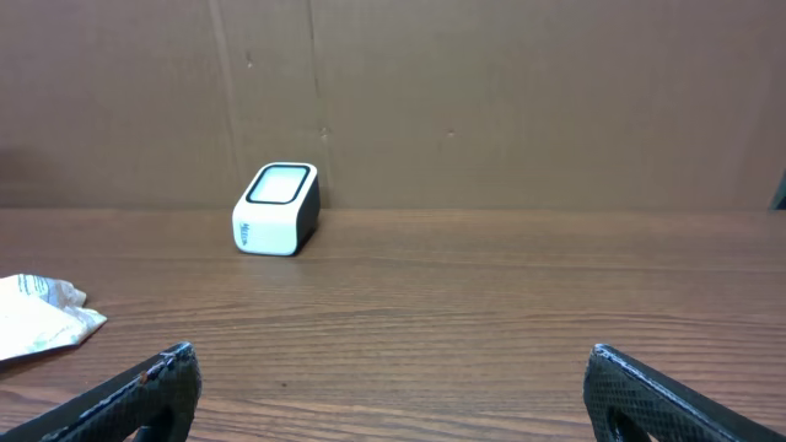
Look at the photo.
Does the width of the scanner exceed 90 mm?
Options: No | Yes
Yes

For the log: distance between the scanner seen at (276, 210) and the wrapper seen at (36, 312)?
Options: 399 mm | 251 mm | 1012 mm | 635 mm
251 mm

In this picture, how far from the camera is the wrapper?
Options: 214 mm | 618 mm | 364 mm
364 mm

